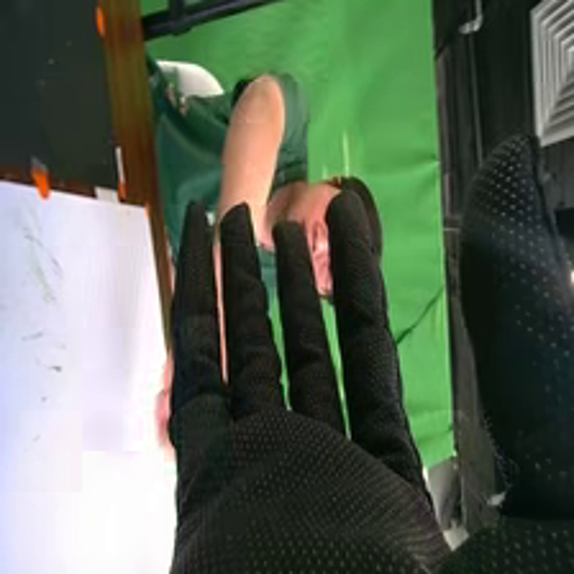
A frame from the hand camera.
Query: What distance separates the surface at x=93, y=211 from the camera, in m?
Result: 0.301 meters or so.
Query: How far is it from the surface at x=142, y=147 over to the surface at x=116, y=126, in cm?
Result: Best guess: 6.9 centimeters.
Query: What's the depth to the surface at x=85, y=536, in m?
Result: That's 0.249 meters.
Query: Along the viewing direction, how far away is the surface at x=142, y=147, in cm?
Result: The surface at x=142, y=147 sits about 43.1 centimeters away.
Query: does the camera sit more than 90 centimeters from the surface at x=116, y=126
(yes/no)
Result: no
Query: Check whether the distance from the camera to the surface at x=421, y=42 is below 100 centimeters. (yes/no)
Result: no
